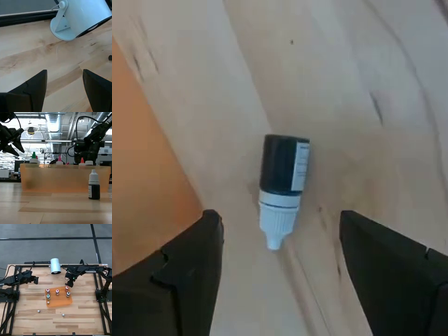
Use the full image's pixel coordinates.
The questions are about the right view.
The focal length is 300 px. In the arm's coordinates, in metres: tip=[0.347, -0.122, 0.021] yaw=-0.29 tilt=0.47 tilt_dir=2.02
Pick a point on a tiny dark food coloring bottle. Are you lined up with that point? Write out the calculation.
Tiny dark food coloring bottle: at (282, 183)
Where the gripper would land: (292, 215)
Gap right in the image: about -0.004 m
Gap up in the image: about 0.012 m
Image right, in the arm's axes = (cos(yaw), sin(yaw)) = (cos(-0.29), sin(-0.29)) = (0.958, -0.286)
Image up, in the arm's axes = (-sin(yaw), cos(yaw)) = (0.286, 0.958)
Move = gap right * image right + gap up * image up = -0.004 * (0.958, -0.286) + 0.012 * (0.286, 0.958) = (0.000, 0.013) m
New position = tip + move = (0.347, -0.122) + (0.000, 0.013) = (0.347, -0.109) m
Distance to move = sqrt(0.000^2 + 0.013^2) = 0.013 m
Lined up (within 0.02 m)? 0.013 < 0.02, so yes
